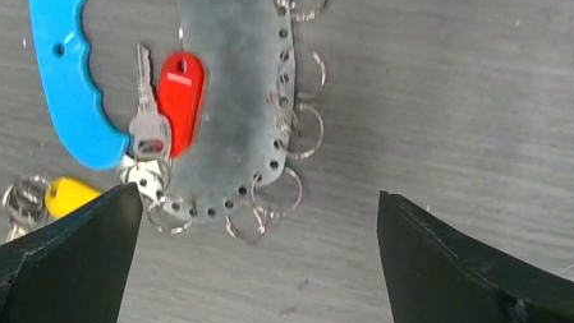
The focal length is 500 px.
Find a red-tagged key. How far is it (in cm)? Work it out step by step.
Pixel: (182, 82)
Edges: (171, 135), (189, 52)
Span in the image = √((189 - 171)² + (135 - 52)²) = 85 px
Real span ≈ 3.8 cm
Distance from the camera = focal length · real span / span in the image = 500 · 3.8 / 85 = 22.4 cm
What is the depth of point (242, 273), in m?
0.239
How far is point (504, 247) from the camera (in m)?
0.214
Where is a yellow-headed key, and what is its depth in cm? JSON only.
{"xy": [68, 193], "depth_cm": 24.5}
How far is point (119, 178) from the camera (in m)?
0.241
